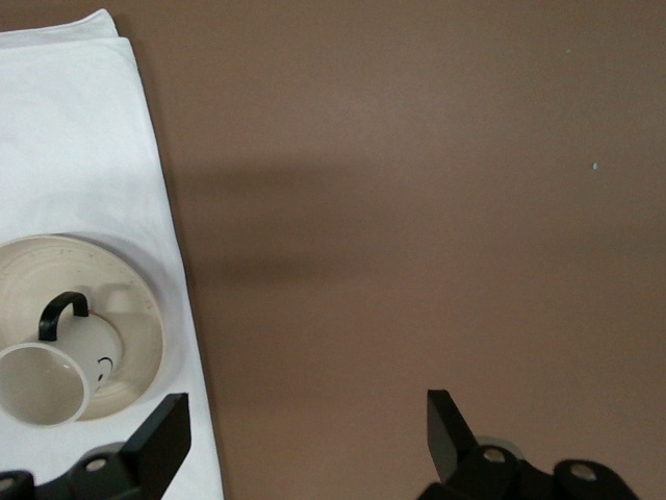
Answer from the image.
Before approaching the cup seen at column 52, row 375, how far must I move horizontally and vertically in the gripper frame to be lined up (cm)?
31.2 cm left; 11.6 cm down.

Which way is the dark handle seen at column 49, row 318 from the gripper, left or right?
Left.

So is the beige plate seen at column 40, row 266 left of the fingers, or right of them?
Left.

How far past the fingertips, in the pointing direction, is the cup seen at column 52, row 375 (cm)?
Approximately 28.7 cm.

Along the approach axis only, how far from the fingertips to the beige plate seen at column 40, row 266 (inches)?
Approximately 11.4 in.

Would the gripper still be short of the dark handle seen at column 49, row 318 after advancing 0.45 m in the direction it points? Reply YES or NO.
NO.

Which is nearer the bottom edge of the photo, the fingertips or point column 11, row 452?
Point column 11, row 452.

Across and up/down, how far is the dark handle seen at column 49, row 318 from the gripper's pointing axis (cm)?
26.6 cm left; 3.1 cm down.

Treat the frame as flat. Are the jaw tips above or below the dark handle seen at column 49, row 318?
Below.

